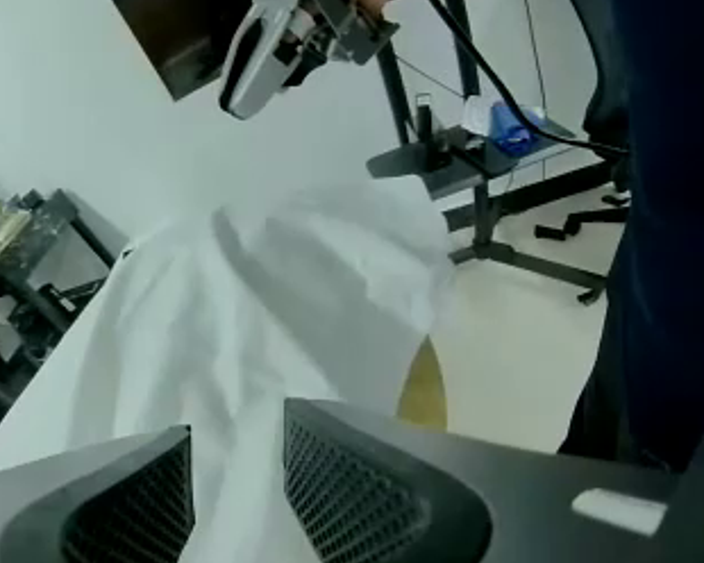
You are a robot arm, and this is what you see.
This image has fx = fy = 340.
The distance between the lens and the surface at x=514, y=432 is 37.8 in.
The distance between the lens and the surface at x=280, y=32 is 9.4 in.
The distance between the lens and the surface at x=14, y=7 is 21.6 in.
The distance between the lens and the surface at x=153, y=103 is 36.9 in.
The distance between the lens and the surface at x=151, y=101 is 36.6 in.
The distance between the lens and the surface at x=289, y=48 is 9.9 in.
